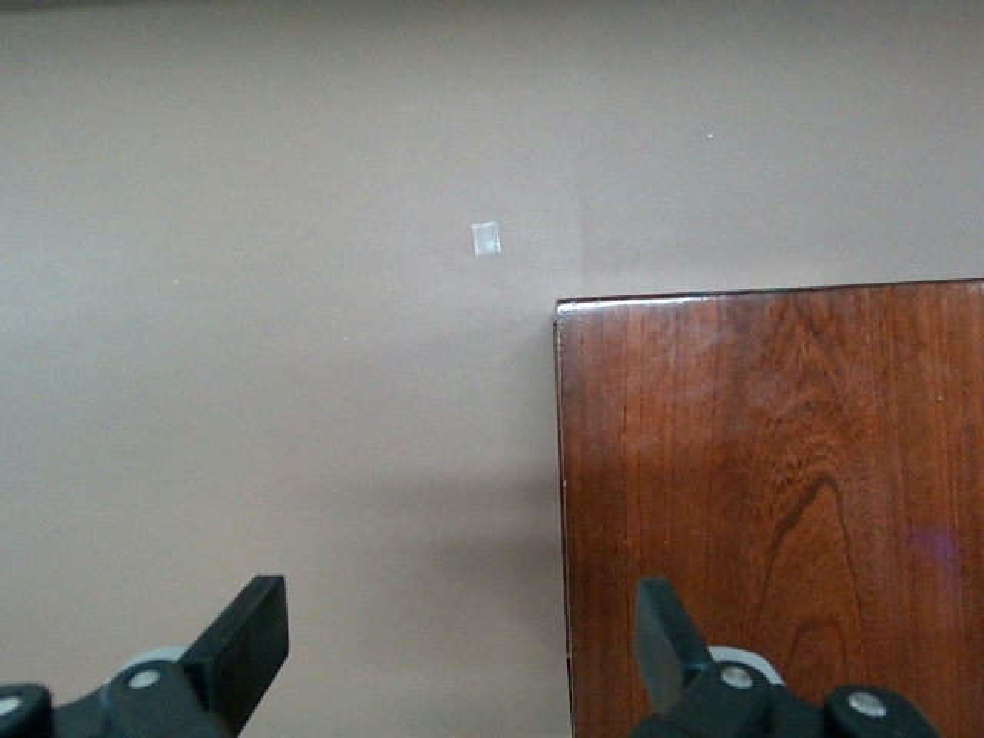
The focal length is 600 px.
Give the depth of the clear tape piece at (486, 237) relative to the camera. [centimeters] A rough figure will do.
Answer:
roughly 57 centimeters
